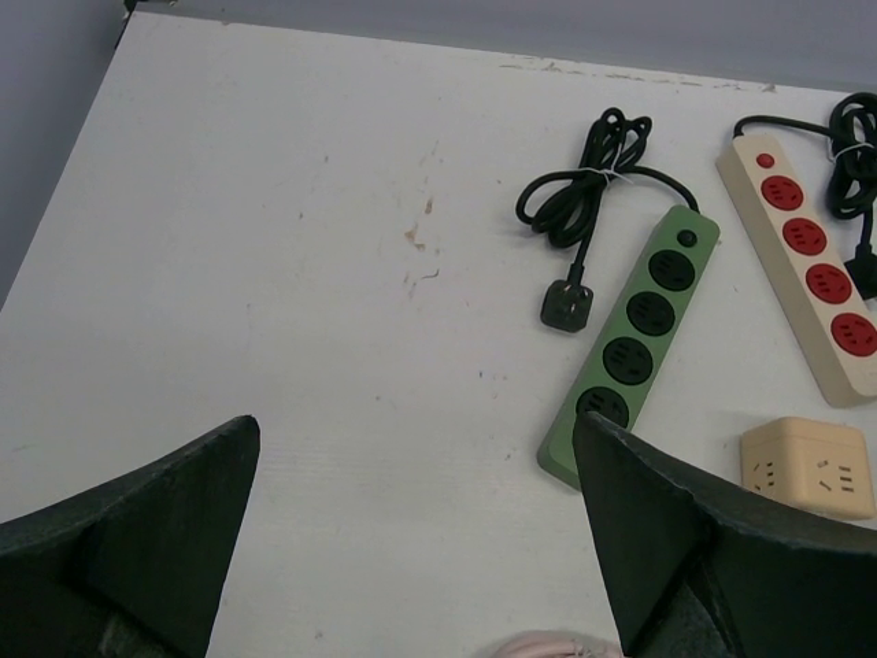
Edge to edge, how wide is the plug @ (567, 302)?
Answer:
3.5 centimetres
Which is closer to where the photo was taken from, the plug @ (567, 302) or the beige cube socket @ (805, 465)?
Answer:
the beige cube socket
